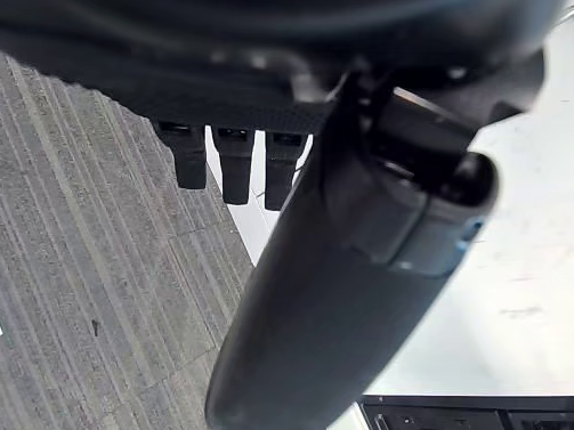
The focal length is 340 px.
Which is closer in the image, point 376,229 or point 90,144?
point 376,229

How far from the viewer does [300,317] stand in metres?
0.063

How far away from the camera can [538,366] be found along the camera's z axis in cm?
41.6

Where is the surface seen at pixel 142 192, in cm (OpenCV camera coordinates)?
(-26.2, -4.1, 63.1)

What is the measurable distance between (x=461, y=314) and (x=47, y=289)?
1.869 feet

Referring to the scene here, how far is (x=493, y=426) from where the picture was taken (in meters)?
0.480

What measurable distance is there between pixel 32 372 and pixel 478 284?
58.0 cm

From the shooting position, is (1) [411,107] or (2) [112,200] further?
(2) [112,200]

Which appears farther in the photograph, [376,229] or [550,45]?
[550,45]

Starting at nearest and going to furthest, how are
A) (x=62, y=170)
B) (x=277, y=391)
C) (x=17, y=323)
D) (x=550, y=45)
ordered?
(x=277, y=391) < (x=550, y=45) < (x=17, y=323) < (x=62, y=170)

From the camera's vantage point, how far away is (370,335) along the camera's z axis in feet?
0.194

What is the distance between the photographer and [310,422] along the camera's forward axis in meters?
0.083

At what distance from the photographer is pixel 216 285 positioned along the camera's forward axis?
671mm

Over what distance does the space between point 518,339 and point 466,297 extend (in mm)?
73

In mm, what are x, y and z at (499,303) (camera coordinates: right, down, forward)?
(261, 110, 423)

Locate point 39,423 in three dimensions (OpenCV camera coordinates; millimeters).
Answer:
(-310, 262, 441)

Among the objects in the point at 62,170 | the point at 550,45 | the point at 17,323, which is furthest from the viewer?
the point at 62,170

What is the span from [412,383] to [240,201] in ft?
1.685

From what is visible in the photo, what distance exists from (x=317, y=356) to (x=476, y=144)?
1.283 feet

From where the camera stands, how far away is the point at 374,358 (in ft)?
0.210

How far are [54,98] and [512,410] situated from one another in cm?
82.9

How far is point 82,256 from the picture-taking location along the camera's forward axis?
0.537 metres

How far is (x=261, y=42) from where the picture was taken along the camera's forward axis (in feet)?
0.158
